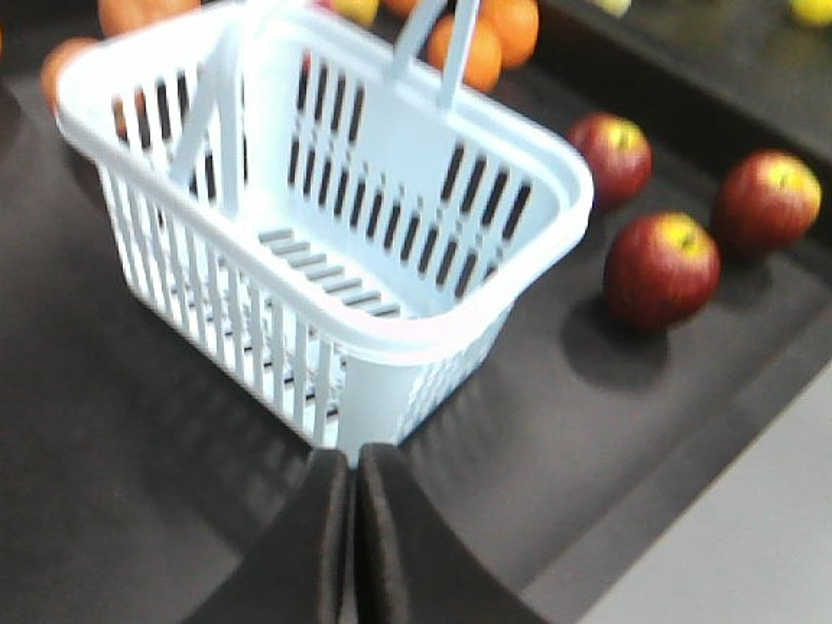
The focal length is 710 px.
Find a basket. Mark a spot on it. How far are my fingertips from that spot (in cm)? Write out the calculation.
Where the fingertips would meet: at (356, 499), depth ≈ 12.0 cm
Basket: at (335, 217), depth ≈ 54.5 cm
Ahead = object depth - fingertip depth = 54.5 - 12.0 = 42.5 cm
Right of the fingertips ≈ -1.5 cm
Down from the fingertips ≈ -10.9 cm
Distance = √(ahead² + right² + down²) = √(42.5² + (-1.5)² + (-10.9)²) = 43.9 cm
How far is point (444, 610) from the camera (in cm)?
7.1
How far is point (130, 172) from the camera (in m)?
0.352
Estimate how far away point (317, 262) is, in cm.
53.8
